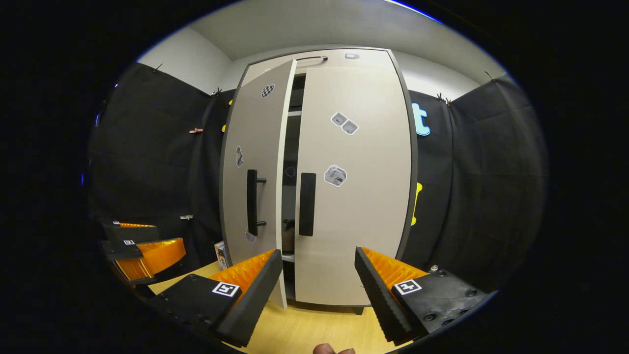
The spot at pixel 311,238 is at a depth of 34 cm.
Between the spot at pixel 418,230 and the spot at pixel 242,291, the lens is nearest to the spot at pixel 242,291.
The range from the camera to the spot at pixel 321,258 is 34 cm.
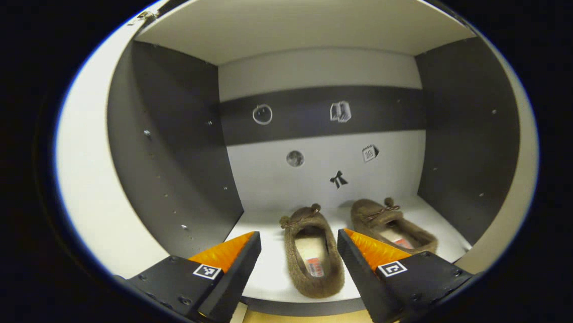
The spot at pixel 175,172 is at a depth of 20 cm.
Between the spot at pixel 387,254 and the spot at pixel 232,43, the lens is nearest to the spot at pixel 387,254.
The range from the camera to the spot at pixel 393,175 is 34 cm.
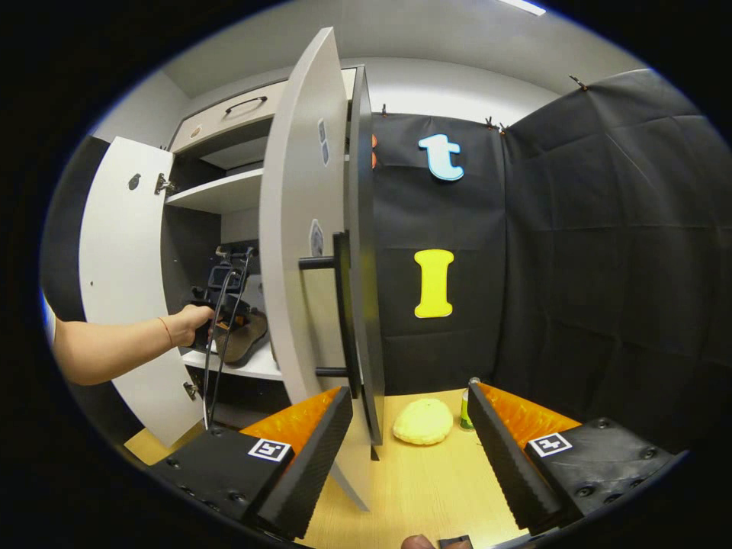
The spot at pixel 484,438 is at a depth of 8 cm.
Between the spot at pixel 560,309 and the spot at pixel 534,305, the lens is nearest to the spot at pixel 560,309.
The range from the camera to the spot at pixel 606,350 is 44 cm.
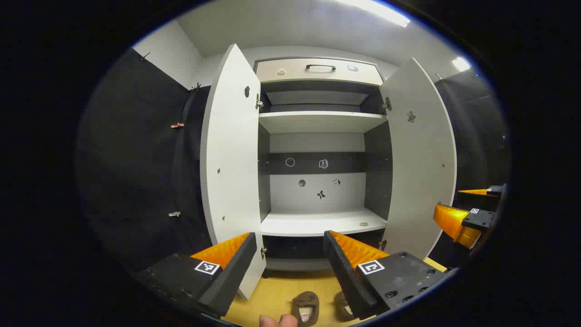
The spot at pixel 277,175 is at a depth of 74 cm.
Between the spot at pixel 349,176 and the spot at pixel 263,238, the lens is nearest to the spot at pixel 263,238.
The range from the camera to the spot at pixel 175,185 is 79 cm.
